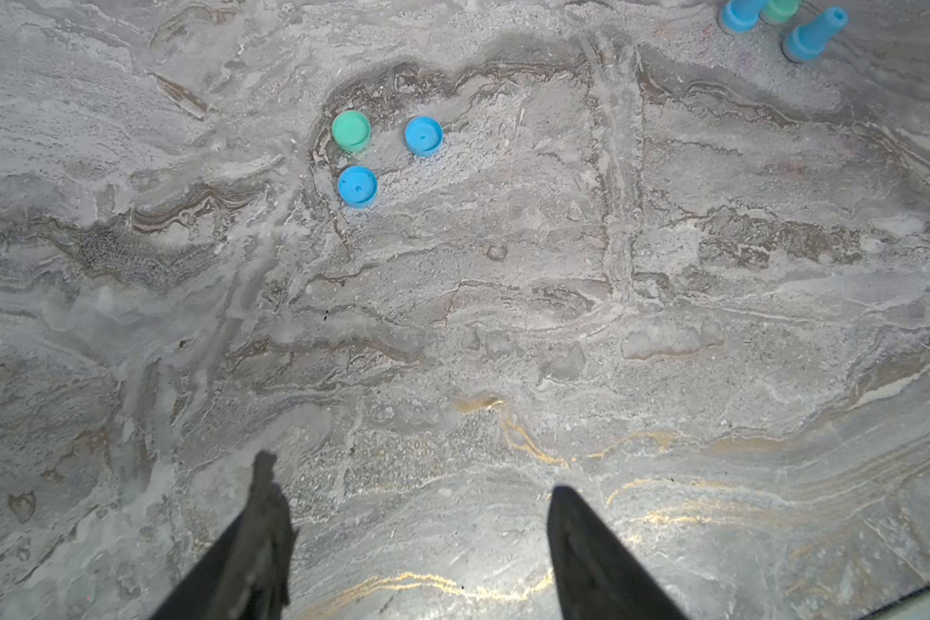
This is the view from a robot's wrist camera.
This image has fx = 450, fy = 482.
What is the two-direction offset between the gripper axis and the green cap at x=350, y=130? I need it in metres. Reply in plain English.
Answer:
Needs 0.047 metres left and 0.025 metres up to point at the green cap at x=350, y=130.
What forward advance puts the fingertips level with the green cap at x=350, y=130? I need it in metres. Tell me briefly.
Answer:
Estimated 0.250 metres.
